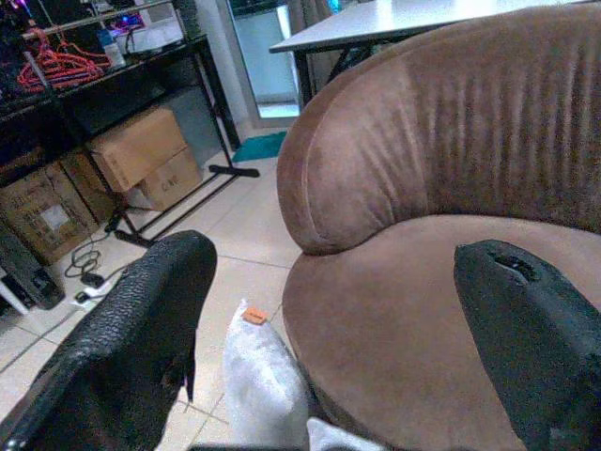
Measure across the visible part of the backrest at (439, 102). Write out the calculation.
Real span ≈ 38.2 cm
Edges: (434, 31), (448, 212)
Apparent span = √((448 − 434)² + (212 − 31)²) = 182 px
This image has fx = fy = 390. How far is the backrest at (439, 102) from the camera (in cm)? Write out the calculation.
Depth = focal length × real span ÷ apparent span = 390 × 38.2 ÷ 182 = 81.9 cm
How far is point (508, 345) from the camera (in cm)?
7.8
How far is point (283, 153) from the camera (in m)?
0.78
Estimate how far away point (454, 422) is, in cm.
48.8
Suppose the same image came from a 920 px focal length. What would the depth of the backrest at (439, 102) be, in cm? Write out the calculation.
Depth = focal length × real span ÷ apparent span = 920 × 38.2 ÷ 182 = 193.1 cm
